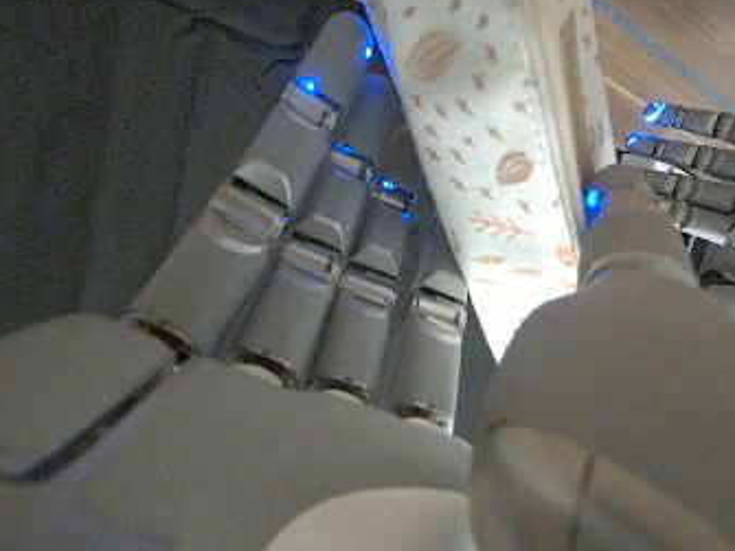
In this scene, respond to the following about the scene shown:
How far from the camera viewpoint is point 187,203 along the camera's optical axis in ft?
2.18

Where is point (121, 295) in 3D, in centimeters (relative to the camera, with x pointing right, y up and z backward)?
(-31.4, -2.3, -68.1)

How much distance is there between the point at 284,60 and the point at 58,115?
0.26 metres

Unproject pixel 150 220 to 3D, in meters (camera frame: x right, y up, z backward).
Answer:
(-0.270, 0.065, -0.659)

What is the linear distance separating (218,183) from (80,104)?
0.531ft

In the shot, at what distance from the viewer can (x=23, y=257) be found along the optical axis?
63.1 centimetres

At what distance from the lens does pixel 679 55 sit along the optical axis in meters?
0.46

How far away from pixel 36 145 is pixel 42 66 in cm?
8.0

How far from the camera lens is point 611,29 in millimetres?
459

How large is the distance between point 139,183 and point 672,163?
23.22 inches

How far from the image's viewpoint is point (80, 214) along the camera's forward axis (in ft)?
2.07

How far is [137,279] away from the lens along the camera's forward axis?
680mm

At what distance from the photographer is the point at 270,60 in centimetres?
63.3

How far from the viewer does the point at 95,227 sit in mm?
642

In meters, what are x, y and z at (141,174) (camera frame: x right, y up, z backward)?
(-0.271, 0.115, -0.635)

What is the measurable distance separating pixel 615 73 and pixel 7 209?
0.72 metres

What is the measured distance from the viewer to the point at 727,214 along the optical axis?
0.33 metres

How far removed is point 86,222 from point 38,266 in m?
0.07
